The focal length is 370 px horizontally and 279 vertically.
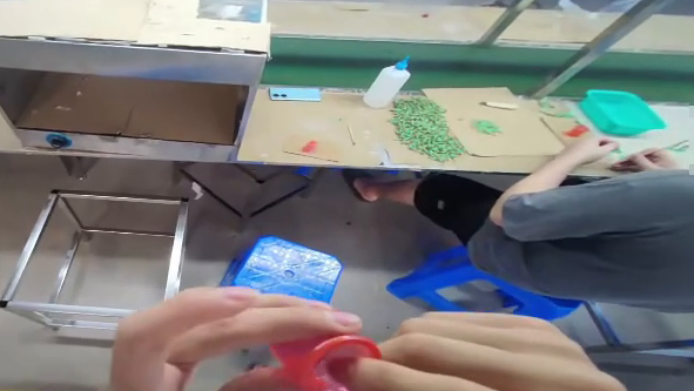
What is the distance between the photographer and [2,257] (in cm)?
112.0

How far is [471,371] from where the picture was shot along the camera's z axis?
0.522 feet

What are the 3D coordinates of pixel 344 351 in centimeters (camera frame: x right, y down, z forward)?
(-0.2, 7.9, 15.0)

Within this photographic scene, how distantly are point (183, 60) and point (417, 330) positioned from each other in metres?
0.690

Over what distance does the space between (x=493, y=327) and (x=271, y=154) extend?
880 mm

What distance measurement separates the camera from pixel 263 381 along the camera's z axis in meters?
0.148

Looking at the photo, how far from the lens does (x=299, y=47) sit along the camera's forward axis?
1.496 metres

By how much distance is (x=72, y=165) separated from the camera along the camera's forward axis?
4.561ft

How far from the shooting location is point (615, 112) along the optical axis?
1559 mm

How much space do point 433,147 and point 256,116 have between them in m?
0.521

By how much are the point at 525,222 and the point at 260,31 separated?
2.837ft

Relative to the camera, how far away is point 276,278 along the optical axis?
1.056 m

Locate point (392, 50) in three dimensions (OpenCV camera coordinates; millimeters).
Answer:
(141, -755, 1682)

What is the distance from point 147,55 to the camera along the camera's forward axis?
60.7 centimetres

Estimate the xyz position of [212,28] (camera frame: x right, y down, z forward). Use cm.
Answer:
(-24.6, -42.6, 67.8)

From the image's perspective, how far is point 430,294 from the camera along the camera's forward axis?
1.614 metres
